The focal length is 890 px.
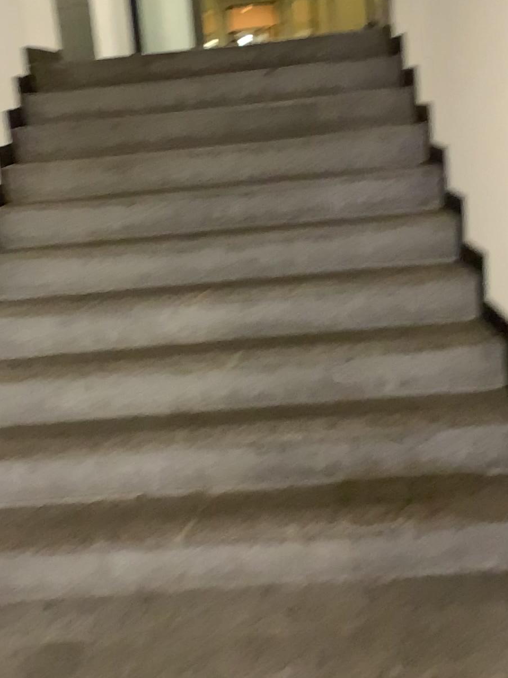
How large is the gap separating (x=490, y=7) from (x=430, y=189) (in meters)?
1.06

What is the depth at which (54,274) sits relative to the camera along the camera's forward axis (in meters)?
3.56

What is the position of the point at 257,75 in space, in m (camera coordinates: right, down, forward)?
(0.02, -1.39, 4.68)

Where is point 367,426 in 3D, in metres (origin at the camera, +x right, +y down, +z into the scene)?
(0.37, 0.28, 2.96)

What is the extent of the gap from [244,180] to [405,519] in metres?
1.87

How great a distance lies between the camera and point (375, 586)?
2.57 meters

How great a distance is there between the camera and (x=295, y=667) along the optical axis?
2242 millimetres

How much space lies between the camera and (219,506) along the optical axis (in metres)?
2.78

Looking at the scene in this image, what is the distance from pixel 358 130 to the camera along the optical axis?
164 inches

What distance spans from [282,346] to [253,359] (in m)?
0.13

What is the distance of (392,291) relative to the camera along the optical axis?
3.39 m

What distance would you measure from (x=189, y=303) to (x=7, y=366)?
71cm

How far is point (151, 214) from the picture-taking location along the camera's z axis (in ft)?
12.5

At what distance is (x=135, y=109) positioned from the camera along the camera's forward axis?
14.8 ft

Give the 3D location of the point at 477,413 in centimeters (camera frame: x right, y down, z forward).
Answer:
(72, 24, 298)

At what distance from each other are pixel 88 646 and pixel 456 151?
2182 mm

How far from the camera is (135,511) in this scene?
276cm
